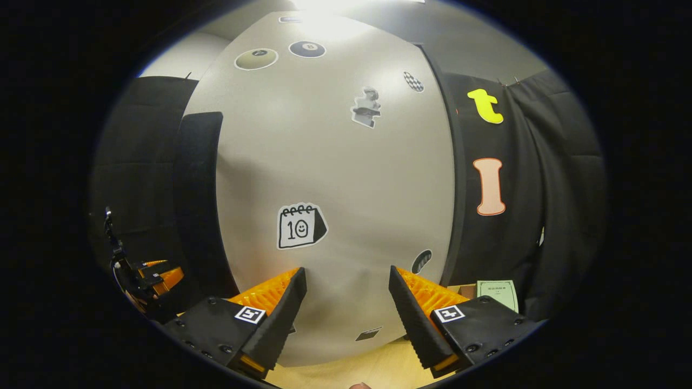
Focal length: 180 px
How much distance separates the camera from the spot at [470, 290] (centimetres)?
43.8 cm.

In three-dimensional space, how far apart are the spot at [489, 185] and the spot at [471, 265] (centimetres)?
42.8 cm.

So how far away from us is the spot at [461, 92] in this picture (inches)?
23.4 in.

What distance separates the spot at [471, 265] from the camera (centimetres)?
59.3 cm.

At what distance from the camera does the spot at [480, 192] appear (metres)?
0.594 m.

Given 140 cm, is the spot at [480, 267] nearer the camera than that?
Yep.

